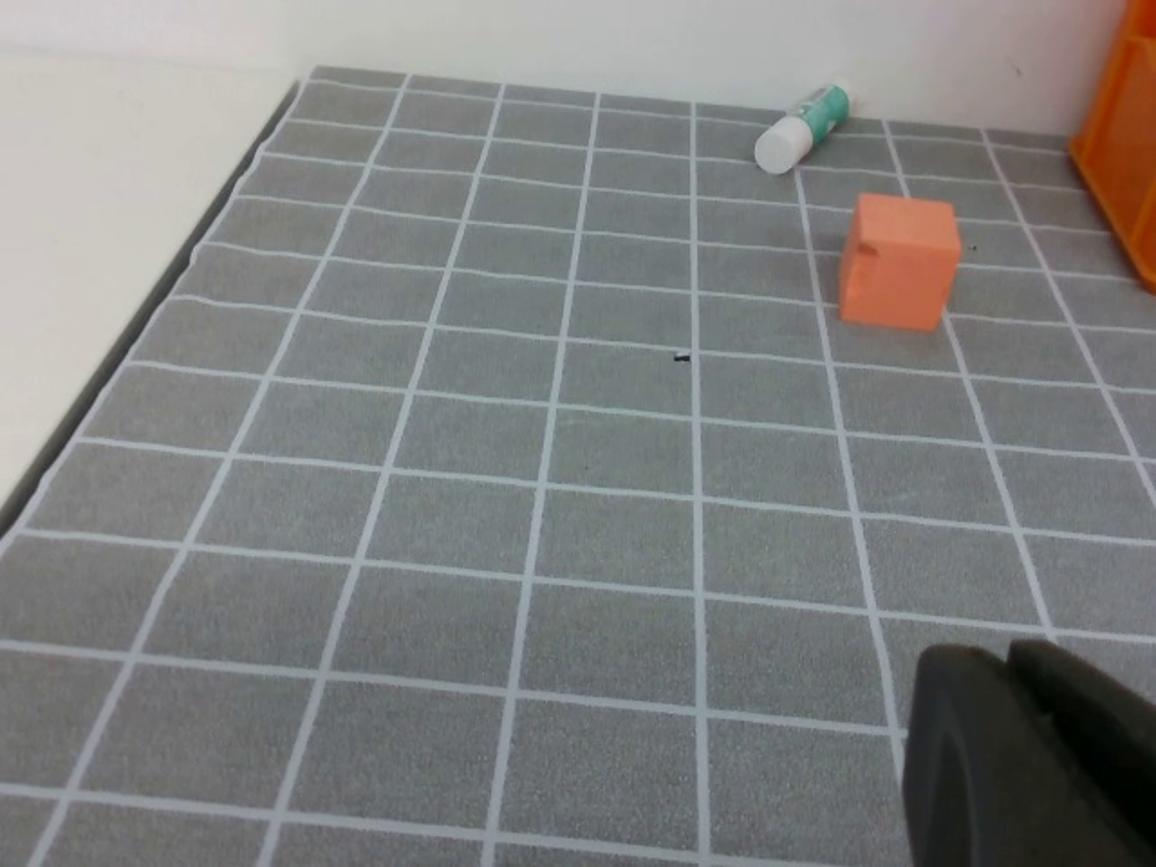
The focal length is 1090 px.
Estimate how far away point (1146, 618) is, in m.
0.32
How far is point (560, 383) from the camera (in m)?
0.40
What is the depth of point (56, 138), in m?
0.52
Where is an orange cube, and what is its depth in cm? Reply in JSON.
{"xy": [905, 248], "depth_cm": 40.9}
